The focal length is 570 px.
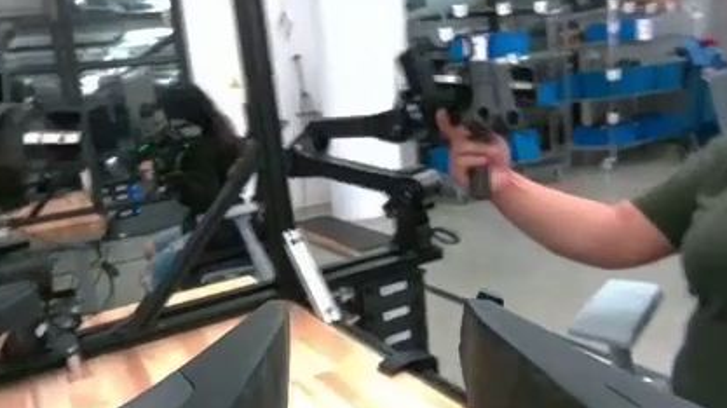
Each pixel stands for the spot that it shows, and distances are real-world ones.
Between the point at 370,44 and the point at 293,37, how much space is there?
721 millimetres

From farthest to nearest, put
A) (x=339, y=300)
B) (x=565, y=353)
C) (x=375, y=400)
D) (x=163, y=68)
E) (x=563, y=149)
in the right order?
(x=563, y=149)
(x=163, y=68)
(x=339, y=300)
(x=375, y=400)
(x=565, y=353)

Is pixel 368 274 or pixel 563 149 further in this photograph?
pixel 563 149

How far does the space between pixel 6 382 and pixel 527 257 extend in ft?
11.974

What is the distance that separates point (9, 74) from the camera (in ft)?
1.827

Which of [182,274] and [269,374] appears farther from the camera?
[182,274]

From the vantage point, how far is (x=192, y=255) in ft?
2.558

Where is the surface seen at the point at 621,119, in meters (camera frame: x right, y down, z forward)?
(2.440, -0.799, 5.556)

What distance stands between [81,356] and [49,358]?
3.7cm

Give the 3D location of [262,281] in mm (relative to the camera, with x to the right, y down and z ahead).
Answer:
(-160, 122, 877)

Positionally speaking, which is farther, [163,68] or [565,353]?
[163,68]

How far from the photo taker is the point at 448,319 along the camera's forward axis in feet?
9.956

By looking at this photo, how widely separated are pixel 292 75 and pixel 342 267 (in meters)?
4.680

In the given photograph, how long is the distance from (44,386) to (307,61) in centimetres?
496.9

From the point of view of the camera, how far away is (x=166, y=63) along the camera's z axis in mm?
4718

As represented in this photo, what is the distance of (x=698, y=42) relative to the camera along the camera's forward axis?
17.035 ft

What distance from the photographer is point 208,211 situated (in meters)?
0.787

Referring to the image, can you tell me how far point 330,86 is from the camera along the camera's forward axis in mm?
5211

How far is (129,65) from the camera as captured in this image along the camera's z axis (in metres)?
4.642

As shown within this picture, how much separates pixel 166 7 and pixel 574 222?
4.772m

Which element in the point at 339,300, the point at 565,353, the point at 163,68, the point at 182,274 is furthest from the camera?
the point at 163,68

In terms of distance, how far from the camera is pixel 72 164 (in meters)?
0.560

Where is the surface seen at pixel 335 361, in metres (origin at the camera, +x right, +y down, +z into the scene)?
(-0.032, 0.179, 0.634)
